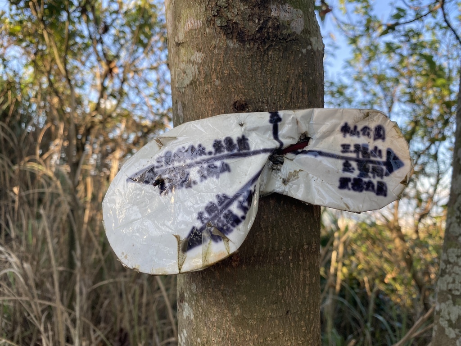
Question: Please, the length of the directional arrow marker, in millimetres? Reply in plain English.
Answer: Physically, the directional arrow marker is about 240 mm in length.

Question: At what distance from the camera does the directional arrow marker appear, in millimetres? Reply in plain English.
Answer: The distance between the lens and the directional arrow marker is 320 mm.

